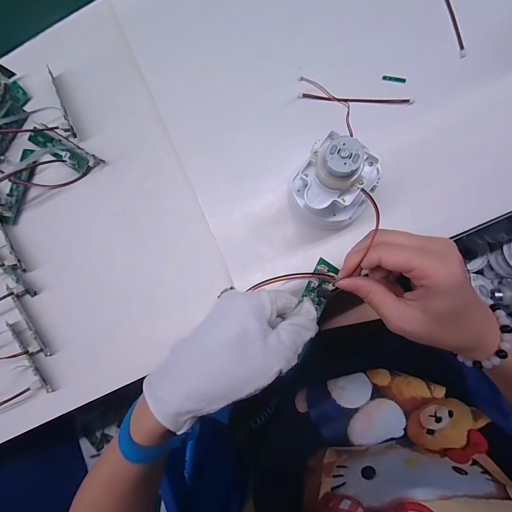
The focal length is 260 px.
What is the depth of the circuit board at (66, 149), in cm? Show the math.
Edges: (34, 131), (92, 168)
Physical span ≈ 7.3 cm
Span in pixels = √((92 − 34)² + (168 − 131)²) = 69 px
Distance = focal length × physical span ÷ span in pixels = 260 × 7.3 ÷ 69 = 27.5 cm
